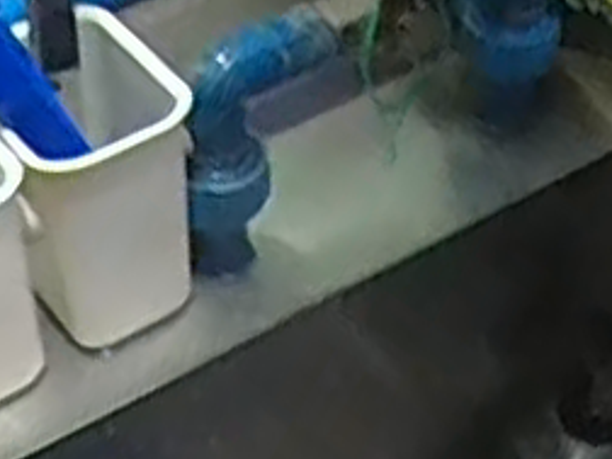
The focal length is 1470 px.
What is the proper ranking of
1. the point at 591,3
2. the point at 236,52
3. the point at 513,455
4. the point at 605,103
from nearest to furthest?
1. the point at 236,52
2. the point at 591,3
3. the point at 605,103
4. the point at 513,455

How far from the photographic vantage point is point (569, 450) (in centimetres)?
78.7

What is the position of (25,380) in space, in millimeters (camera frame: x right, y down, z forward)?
(-115, 62, 602)

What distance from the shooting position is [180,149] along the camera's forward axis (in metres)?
0.582

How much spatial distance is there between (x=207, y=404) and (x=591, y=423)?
27.3cm

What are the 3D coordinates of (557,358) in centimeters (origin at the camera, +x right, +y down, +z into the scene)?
(13.1, 6.7, 77.1)

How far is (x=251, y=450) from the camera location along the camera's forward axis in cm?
95.2

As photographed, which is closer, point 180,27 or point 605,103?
point 605,103

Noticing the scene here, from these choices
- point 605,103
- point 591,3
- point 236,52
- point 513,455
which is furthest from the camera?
point 513,455

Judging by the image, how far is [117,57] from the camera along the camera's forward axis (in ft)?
1.942

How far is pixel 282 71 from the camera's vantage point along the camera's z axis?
594mm

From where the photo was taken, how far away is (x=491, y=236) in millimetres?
762

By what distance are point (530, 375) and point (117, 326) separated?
25.5 cm

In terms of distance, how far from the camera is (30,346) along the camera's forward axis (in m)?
0.596

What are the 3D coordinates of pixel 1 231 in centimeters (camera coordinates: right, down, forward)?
(-11.6, 0.1, 55.7)

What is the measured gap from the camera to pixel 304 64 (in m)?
0.597

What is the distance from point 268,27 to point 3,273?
0.469 ft

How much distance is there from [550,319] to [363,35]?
230mm

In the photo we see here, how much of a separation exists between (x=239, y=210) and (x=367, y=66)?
0.081 m

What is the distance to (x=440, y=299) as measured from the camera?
791mm

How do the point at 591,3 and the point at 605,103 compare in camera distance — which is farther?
the point at 605,103

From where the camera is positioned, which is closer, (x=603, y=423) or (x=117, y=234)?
(x=117, y=234)

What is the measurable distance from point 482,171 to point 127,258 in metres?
0.189
